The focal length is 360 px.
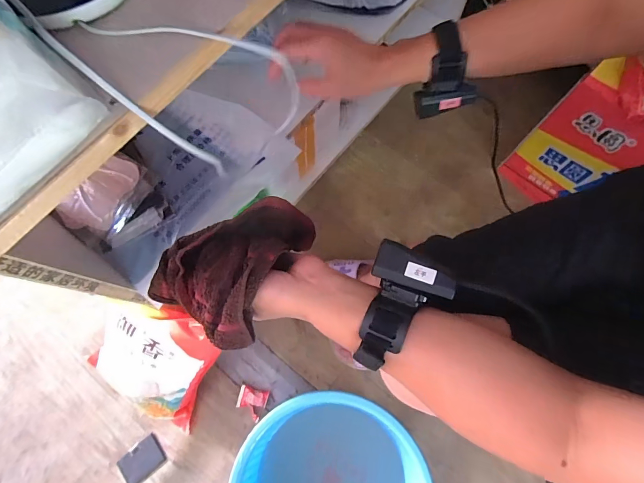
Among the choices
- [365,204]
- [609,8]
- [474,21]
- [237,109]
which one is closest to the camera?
[609,8]

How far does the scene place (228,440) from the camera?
0.79 m

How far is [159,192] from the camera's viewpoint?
1.530ft

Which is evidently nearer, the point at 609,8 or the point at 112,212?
the point at 609,8

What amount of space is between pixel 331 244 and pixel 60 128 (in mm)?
682

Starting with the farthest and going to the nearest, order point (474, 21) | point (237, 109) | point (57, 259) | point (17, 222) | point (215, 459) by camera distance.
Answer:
point (215, 459) > point (237, 109) > point (57, 259) > point (474, 21) > point (17, 222)

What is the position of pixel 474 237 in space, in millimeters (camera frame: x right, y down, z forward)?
(187, -6, 432)

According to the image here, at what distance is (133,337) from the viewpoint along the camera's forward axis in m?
0.65

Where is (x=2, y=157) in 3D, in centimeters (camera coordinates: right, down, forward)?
(-18.9, -5.0, 21.4)

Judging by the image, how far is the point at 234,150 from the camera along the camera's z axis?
19.02 inches

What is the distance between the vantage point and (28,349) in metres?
0.84

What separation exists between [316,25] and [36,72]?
0.979 ft

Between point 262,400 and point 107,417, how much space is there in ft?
1.14

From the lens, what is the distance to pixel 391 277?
11.69 inches

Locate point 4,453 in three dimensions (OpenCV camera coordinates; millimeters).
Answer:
(-688, 459, 792)

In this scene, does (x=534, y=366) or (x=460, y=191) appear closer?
(x=534, y=366)

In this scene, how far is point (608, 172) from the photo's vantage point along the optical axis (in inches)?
26.81

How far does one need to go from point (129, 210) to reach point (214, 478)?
0.64 meters

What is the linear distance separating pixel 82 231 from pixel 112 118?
0.24m

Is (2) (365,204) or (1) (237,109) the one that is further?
(2) (365,204)

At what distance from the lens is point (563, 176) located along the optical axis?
2.552 feet

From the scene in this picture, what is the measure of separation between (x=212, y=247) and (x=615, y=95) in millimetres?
706

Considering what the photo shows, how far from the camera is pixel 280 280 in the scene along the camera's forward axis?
0.31 metres
